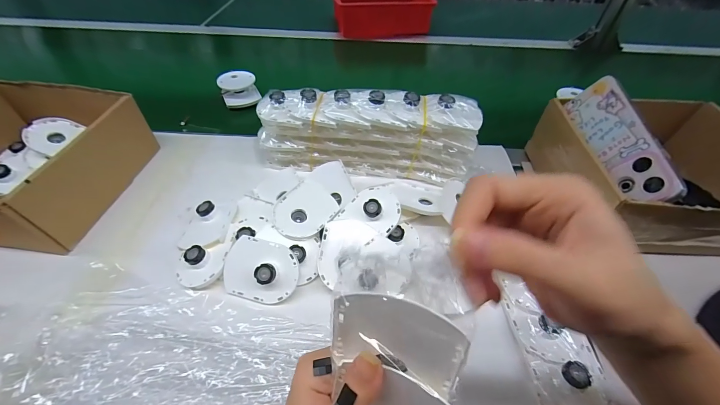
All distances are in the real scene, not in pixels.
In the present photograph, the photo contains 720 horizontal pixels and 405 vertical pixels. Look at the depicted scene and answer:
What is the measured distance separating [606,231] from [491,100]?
6.762 ft

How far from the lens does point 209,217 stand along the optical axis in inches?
13.88

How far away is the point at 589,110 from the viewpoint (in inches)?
14.40

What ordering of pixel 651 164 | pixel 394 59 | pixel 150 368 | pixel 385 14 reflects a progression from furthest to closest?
pixel 394 59 → pixel 385 14 → pixel 651 164 → pixel 150 368

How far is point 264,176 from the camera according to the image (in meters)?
0.415

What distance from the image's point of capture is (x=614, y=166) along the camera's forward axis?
0.323 meters

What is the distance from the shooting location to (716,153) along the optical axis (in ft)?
1.278

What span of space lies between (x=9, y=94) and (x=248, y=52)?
2.242 meters

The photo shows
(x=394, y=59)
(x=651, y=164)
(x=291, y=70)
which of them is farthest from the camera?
(x=291, y=70)

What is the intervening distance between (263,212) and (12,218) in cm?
22.5

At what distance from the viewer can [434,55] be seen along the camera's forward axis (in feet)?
6.846

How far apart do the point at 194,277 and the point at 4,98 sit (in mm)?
418

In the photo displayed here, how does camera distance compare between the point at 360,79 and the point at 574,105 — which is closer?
the point at 574,105

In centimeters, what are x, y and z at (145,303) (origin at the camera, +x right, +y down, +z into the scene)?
(-20.7, 9.7, 29.6)

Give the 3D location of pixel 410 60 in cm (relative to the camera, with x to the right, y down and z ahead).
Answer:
(36.7, -103.0, 223.1)

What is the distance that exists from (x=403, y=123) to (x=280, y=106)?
0.149 m

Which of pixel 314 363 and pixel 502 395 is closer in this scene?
pixel 314 363

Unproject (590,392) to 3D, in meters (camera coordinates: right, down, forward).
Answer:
(0.184, 0.151, 0.244)

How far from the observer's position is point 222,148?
0.458 metres

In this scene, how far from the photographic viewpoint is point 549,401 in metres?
0.248

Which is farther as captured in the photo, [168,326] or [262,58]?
[262,58]

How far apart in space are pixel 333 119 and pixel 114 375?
0.313m

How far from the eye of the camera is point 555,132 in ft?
1.269
